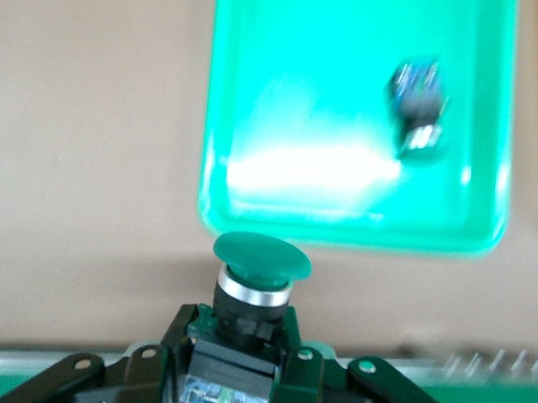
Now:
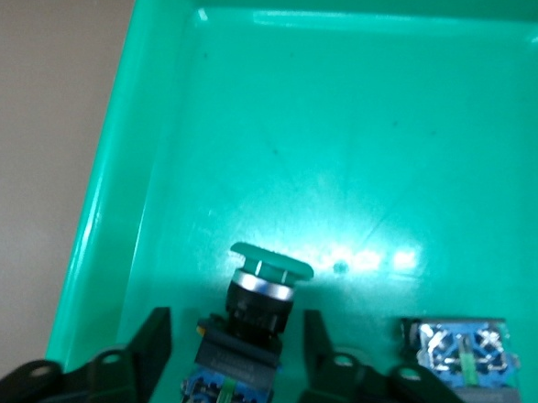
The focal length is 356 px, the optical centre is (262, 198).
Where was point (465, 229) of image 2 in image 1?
[421, 32]
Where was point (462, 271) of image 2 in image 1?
[419, 54]
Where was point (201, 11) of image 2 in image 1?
out of view
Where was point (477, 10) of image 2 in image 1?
out of view
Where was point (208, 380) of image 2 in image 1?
moved
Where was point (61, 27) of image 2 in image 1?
out of view
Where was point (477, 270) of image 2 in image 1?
[427, 53]
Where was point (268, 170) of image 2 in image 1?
[310, 5]
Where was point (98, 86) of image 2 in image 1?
out of view
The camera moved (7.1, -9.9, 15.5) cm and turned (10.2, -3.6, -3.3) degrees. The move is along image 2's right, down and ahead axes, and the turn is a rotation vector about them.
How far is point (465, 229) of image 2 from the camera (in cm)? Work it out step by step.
Same point in image 1: (421, 32)
Lens distortion: small
With the camera's turn undone = (421, 32) rotated by (-10.2, 3.6, 3.3) degrees = (445, 110)
Disparity in y = 110 − 229 = -119 px
Pixels from centre = 110 − 198 = -88 px
Depth = (focal length × move down − pixels from centre × move ahead) / disparity = (356 × (-9.9) − (-88) × 15.5) / (-119) = (-3524.4 − (-1364)) / (-119) = -2160.4 / (-119) = 18.2 cm
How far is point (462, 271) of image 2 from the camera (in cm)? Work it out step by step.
Same point in image 1: (419, 54)
Lens distortion: small
With the camera's turn undone = (419, 54) rotated by (-10.2, 3.6, 3.3) degrees = (444, 130)
Disparity in y = 130 − 271 = -141 px
Pixels from centre = 130 − 198 = -68 px
Depth = (focal length × move down − pixels from centre × move ahead) / disparity = (356 × (-9.9) − (-68) × 15.5) / (-141) = (-3524.4 − (-1054)) / (-141) = -2470.4 / (-141) = 17.5 cm
